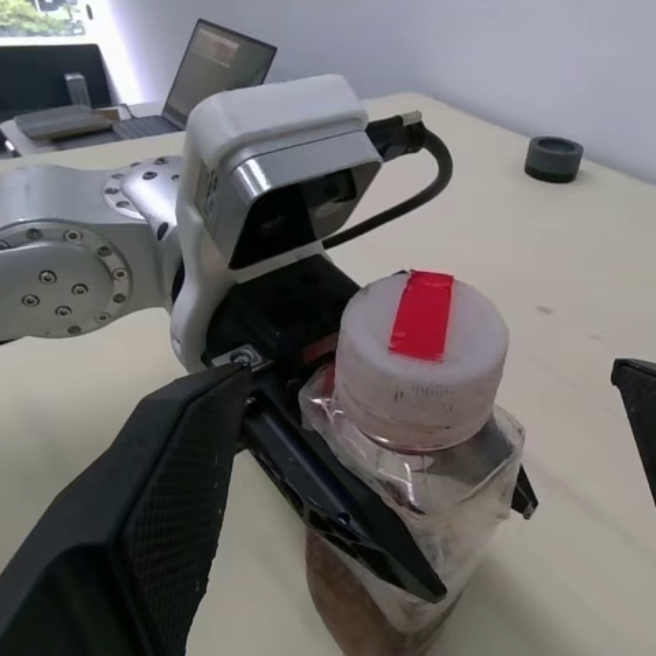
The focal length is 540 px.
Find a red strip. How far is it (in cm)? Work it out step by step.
Pixel: (418, 335)
Edge pixels: (399, 311), (449, 319)
Span in the image = sqrt((449 - 399)^2 + (319 - 311)^2) = 51 px
Physical span ≈ 1.2 cm
Depth = focal length * physical span / span in the image = 540 * 1.2 / 51 = 12.7 cm
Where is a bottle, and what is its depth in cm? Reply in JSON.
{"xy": [403, 410], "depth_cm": 12.1}
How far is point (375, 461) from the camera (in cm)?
12.9
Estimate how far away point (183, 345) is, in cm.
19.2
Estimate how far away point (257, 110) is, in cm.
13.7
